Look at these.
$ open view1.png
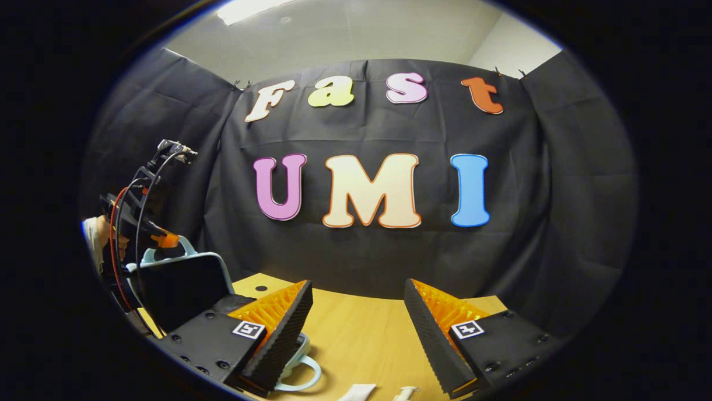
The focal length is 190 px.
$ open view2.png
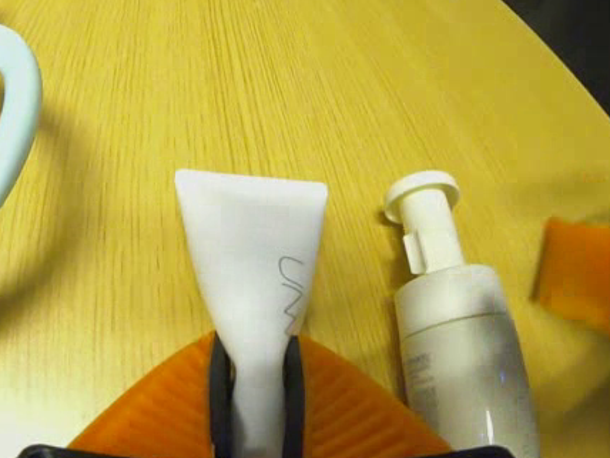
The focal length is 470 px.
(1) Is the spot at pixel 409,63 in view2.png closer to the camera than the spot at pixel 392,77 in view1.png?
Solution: yes
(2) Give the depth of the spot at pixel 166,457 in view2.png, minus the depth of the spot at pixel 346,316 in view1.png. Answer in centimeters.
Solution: -43.7 cm
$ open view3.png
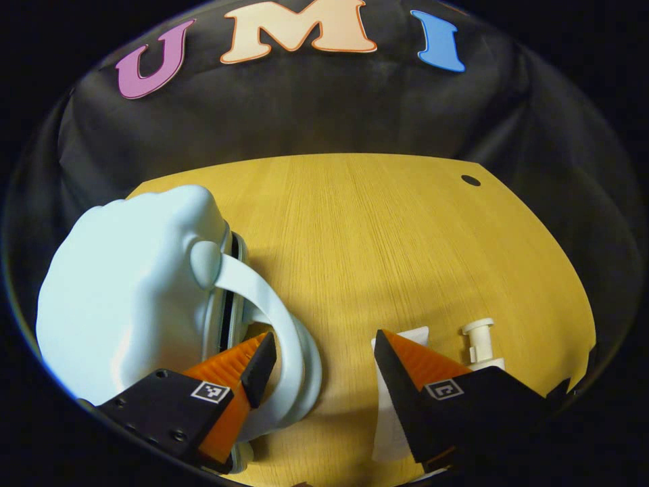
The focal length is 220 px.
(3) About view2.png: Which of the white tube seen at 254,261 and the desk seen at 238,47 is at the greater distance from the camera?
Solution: the desk
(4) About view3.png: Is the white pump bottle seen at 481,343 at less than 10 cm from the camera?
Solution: no
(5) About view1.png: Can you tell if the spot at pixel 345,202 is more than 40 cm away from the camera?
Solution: yes
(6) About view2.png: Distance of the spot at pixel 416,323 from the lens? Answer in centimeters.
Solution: 17.4 cm
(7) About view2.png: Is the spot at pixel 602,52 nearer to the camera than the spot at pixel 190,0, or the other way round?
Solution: the spot at pixel 190,0
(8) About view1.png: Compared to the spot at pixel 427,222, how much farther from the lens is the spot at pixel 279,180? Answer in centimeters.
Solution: 13.4 cm
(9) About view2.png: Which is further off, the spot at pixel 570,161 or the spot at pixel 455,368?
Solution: the spot at pixel 570,161
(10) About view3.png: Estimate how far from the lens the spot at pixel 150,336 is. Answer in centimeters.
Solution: 9.3 cm
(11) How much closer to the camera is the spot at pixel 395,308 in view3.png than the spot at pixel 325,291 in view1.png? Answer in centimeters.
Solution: 47.2 cm
